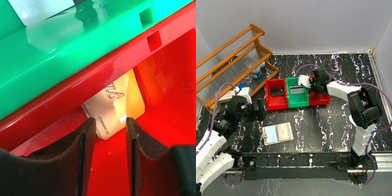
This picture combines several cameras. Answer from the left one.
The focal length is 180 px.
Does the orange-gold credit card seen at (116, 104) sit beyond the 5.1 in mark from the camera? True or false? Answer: True.
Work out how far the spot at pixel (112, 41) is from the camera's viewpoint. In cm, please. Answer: 6.5 cm.
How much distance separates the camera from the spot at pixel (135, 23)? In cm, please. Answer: 6.6 cm.
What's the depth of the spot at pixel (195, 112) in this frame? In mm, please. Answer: 115 mm.
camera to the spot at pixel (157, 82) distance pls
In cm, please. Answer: 14.0 cm.
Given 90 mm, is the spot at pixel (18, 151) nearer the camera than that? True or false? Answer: False.
